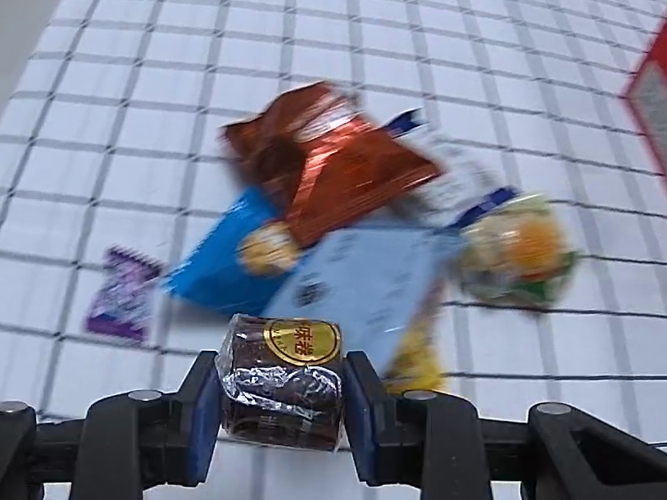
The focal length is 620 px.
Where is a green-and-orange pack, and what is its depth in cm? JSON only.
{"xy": [518, 252], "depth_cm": 28.4}
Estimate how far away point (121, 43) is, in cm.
39.0
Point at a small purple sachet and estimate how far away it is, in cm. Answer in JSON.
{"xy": [123, 292], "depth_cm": 27.3}
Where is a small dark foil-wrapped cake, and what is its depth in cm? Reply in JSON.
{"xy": [280, 383], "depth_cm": 14.0}
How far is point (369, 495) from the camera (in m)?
0.239
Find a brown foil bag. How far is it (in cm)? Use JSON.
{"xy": [329, 158], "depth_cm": 27.6}
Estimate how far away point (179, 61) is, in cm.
38.3
